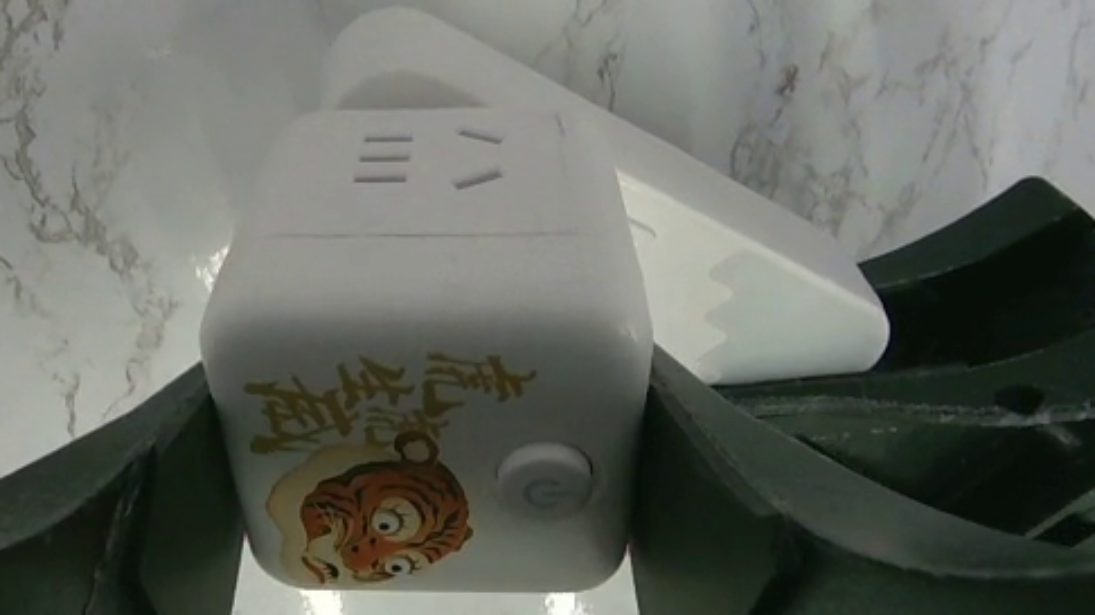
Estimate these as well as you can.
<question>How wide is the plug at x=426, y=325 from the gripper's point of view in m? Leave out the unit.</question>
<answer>0.054</answer>
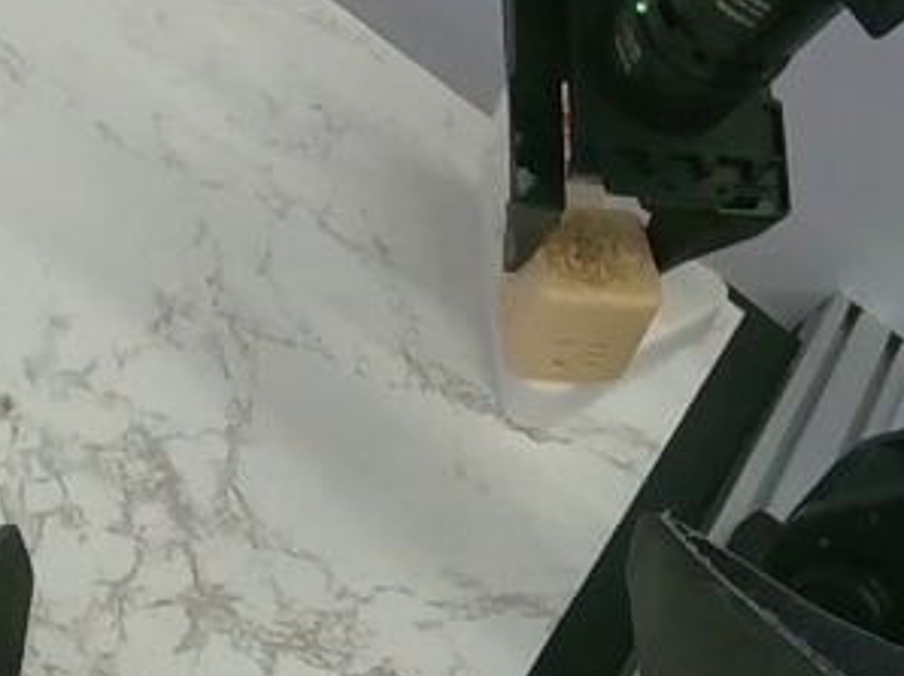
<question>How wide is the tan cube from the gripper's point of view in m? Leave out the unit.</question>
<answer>0.068</answer>
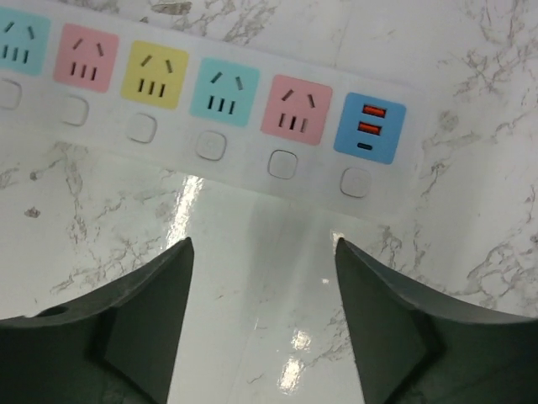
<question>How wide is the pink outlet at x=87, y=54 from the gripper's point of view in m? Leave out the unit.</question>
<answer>0.038</answer>
